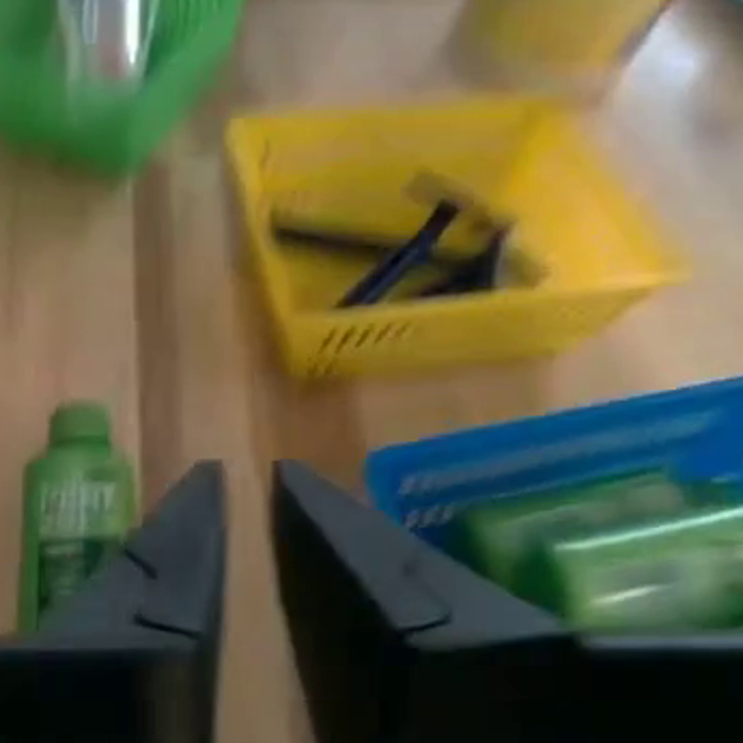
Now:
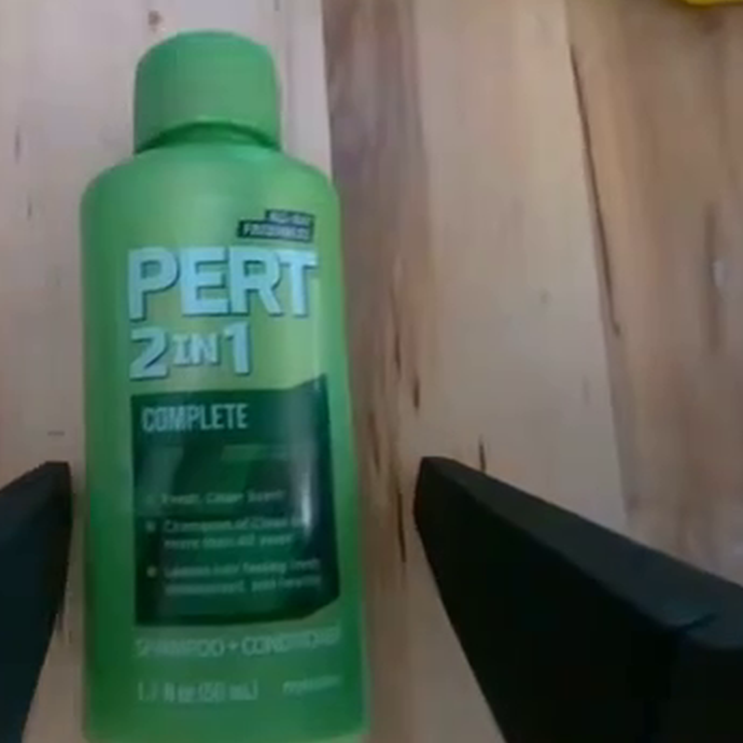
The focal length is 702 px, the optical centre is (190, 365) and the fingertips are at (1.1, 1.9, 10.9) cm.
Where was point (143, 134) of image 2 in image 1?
[53, 441]
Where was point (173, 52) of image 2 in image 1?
[67, 409]
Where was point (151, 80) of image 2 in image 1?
[56, 422]
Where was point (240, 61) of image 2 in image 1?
[90, 413]
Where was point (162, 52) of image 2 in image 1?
[62, 409]
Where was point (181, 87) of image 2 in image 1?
[70, 422]
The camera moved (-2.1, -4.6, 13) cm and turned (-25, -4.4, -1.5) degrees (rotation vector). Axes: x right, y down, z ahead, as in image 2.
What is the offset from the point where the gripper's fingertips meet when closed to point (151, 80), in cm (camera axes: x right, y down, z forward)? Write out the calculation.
Same point in image 1: (56, 422)
Lens distortion: small
With the camera's turn undone = (56, 422) rotated by (25, 4.4, 1.5) degrees = (108, 103)
Disparity in x = 108 - 151 = -43 px
Pixels from centre = 108 - 190 = -82 px
Depth = (focal length * move right - pixels from centre * move ahead) / disparity = (702 * (-2.1) - (-82) * 13) / (-43) = (-1474.2 - (-1066)) / (-43) = -408.2 / (-43) = 9.5 cm
Right of the camera = (x - centre x) * depth / focal length = (151 - 190) * 9.5 / 702 = -0.5 cm
Down from the camera = (y - centre y) * depth / focal length = (80 - 365) * 9.5 / 702 = -3.9 cm
From the fingertips = (right, down, depth) - fingertips = (-0.5, -3.9, 9.5) - (1.1, 1.9, 10.9) = (-1.6, -5.8, -1.4) cm
Would closing now pinch that exact spot? no
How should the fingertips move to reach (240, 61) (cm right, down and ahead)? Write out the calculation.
Same point in image 1: (90, 413)
Lens distortion: small
With the camera's turn undone = (90, 413) rotated by (25, 4.4, 1.5) degrees = (143, 93)
Disparity in x = 143 - 240 = -97 px
Pixels from centre = 143 - 190 = -47 px
Depth = (focal length * move right - pixels from centre * move ahead) / disparity = (702 * (-2.1) - (-47) * 13) / (-97) = (-1474.2 - (-611)) / (-97) = -863.2 / (-97) = 8.9 cm
Right of the camera = (x - centre x) * depth / focal length = (240 - 190) * 8.9 / 702 = 0.6 cm
Down from the camera = (y - centre y) * depth / focal length = (61 - 365) * 8.9 / 702 = -3.9 cm
From the fingertips = (right, down, depth) - fingertips = (0.6, -3.9, 8.9) - (1.1, 1.9, 10.9) = (-0.5, -5.8, -2.0) cm
Would closing now pinch that exact spot? no
